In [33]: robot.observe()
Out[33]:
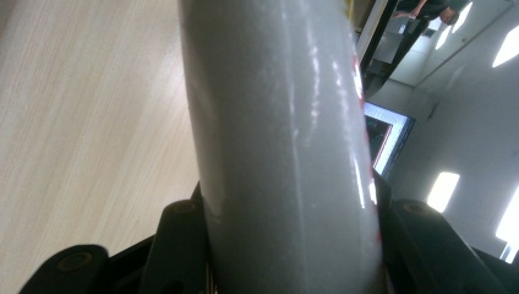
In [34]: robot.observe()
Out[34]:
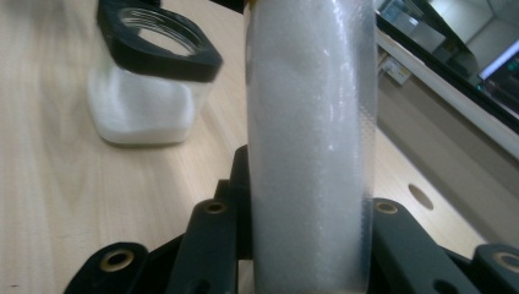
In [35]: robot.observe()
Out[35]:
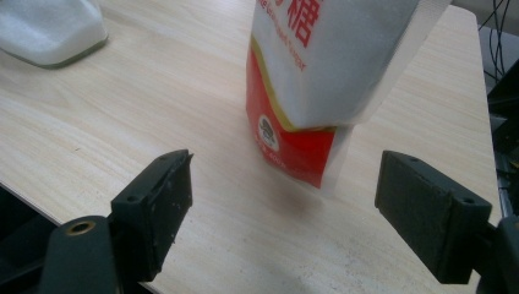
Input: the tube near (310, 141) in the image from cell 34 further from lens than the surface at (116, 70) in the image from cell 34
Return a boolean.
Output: false
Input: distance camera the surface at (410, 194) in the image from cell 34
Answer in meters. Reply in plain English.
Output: Close to 0.408 metres.
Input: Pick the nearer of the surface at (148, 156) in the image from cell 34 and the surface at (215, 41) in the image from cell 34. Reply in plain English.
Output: The surface at (148, 156) in the image from cell 34, by the look of it.
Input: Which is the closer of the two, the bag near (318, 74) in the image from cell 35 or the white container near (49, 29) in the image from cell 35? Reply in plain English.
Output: I'd say the bag.
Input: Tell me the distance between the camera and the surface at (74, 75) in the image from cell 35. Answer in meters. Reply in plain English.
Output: Around 0.225 metres.
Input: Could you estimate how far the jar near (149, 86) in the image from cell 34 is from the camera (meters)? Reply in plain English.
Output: Looks like 0.184 metres.
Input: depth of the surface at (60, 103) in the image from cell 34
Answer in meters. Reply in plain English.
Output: Estimated at 0.203 metres.
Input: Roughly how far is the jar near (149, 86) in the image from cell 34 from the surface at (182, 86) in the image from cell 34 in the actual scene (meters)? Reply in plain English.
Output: About 0.022 metres, straight-line.
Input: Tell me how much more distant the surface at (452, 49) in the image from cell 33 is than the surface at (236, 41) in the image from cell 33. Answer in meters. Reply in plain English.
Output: Depth difference is 3.777 metres.
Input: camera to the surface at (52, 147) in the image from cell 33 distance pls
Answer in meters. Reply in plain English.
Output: Roughly 0.188 metres.
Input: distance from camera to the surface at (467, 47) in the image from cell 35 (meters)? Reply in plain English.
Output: Estimated at 0.357 metres.
